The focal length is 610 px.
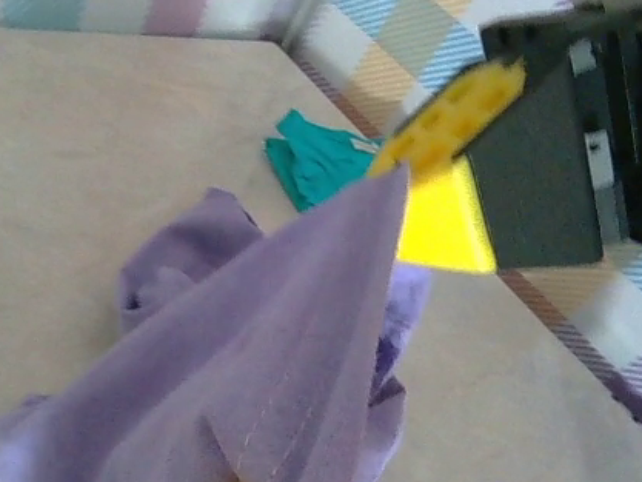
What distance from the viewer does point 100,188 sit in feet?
1.625

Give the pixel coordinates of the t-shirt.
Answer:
(256, 379)

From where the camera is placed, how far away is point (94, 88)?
588 millimetres

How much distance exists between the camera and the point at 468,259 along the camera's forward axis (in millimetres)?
170

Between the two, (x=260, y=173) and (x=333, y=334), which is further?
(x=260, y=173)

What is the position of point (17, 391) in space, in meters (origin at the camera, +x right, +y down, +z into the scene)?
(-0.179, 0.089, 0.339)

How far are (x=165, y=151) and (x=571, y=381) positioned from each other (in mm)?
481

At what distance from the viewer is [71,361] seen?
370mm

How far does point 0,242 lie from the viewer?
1.336 feet

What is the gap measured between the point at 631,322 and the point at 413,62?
0.423m

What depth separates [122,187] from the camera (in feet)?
1.674

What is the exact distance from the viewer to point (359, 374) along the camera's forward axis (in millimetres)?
90

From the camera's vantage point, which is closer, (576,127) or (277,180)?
(576,127)

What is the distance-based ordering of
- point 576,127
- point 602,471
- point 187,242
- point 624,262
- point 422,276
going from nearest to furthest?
point 576,127 < point 422,276 < point 187,242 < point 602,471 < point 624,262

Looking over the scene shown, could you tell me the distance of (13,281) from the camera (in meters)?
0.391

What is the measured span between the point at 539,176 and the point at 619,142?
0.031 meters

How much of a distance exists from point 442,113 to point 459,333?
0.448 m

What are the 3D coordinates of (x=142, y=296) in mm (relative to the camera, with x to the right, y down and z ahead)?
(-113, 35, 375)
